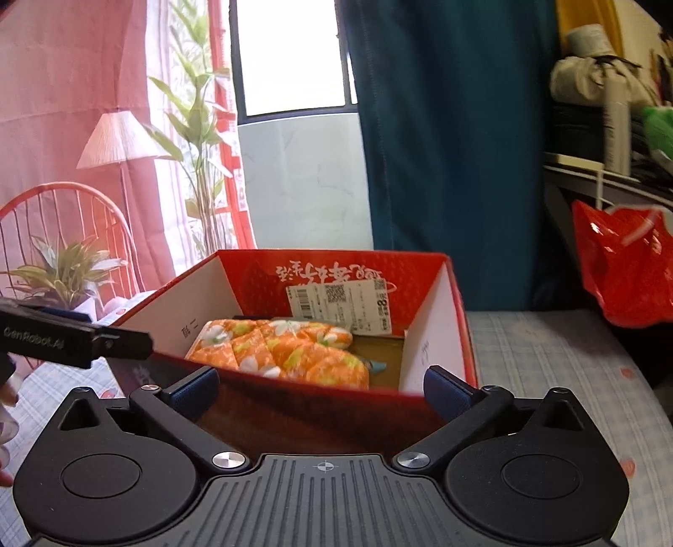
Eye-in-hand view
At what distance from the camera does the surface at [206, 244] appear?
The image puts the surface at [206, 244] at a depth of 88.7 cm.
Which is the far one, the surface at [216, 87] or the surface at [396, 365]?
Of the surface at [216, 87] and the surface at [396, 365], the one farther from the camera is the surface at [216, 87].
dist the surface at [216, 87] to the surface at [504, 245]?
The surface at [504, 245] lies at a distance from the surface at [216, 87] of about 92.5 cm.
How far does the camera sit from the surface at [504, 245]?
The surface at [504, 245] has a depth from the camera of 41.8 cm.
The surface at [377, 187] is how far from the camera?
Looking through the camera, the surface at [377, 187] is about 45.7 cm away.
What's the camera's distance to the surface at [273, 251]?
The surface at [273, 251] lies at roughly 39.6 cm from the camera.
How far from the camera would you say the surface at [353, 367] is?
In camera coordinates, the surface at [353, 367] has a depth of 25.3 cm.
